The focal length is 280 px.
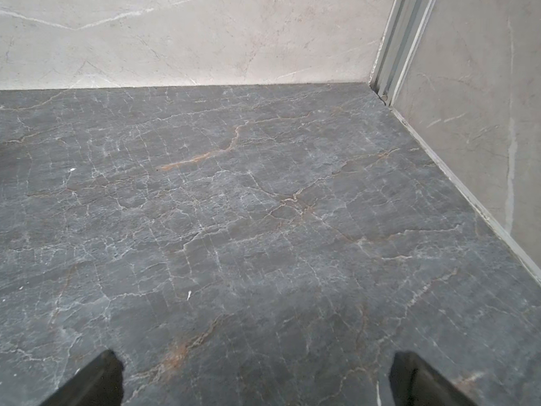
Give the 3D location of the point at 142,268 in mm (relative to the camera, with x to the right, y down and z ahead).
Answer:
(-94, 45, 205)

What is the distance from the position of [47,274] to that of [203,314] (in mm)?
116

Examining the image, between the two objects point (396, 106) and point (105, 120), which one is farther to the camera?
point (396, 106)

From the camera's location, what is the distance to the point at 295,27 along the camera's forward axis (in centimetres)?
39.5

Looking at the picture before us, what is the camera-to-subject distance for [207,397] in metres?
0.156

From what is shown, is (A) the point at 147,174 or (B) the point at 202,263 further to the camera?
(A) the point at 147,174

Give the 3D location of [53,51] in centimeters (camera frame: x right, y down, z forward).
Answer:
(-28.7, -18.6, 36.5)

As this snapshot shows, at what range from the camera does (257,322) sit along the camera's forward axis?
0.611 feet

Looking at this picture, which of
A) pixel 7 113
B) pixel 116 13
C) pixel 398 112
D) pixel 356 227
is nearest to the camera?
pixel 356 227

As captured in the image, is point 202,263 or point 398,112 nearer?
point 202,263

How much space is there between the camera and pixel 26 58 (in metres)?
0.364

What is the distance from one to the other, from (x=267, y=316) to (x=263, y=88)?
315mm

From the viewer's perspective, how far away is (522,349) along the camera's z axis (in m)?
0.189

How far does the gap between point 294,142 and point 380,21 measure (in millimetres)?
242

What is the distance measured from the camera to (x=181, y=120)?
33.8 centimetres

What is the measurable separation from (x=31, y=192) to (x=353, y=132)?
13.34 inches

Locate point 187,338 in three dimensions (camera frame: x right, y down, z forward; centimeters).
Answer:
(-5.3, 7.9, 17.6)

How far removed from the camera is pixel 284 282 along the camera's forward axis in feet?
0.678

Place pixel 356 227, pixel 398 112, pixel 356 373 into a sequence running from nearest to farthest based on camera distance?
1. pixel 356 373
2. pixel 356 227
3. pixel 398 112

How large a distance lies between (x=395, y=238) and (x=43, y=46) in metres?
0.473

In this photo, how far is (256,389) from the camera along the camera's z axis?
0.161 metres

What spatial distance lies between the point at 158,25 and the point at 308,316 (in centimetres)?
38.0

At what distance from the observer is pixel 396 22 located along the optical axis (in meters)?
0.402
